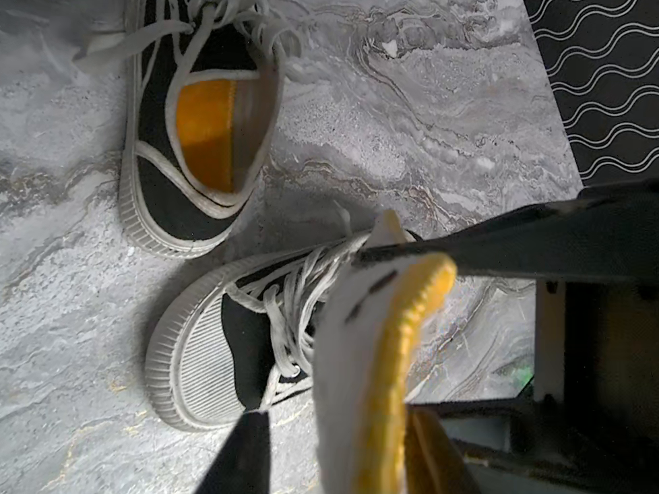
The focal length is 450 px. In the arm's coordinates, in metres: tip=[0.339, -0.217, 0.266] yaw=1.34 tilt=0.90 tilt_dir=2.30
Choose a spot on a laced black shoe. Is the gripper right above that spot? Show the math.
Laced black shoe: at (223, 346)
Going straight down, the gripper lands at: (340, 438)
Error right in the picture ~ 0.058 m, after correcting for the viewing angle (in raw pixels, the point is left of the landing spot)
Error up in the picture ~ -0.003 m
Picture right, in the arm's axes = (cos(yaw), sin(yaw)) = (cos(1.34), sin(1.34)) = (0.229, 0.973)
Picture up, in the arm's axes = (-sin(yaw), cos(yaw)) = (-0.973, 0.229)
Move = error right * picture right + error up * picture up = 0.058 * (0.229, 0.973) + (-0.003) * (-0.973, 0.229) = (0.016, 0.056) m
Target = tip + move = (0.339, -0.217) + (0.016, 0.056) = (0.355, -0.161) m
Length of the move = sqrt(0.016**2 + 0.056**2) = 0.058 m
Lined up (within 0.02 m)? 0.058 >= 0.02, so no
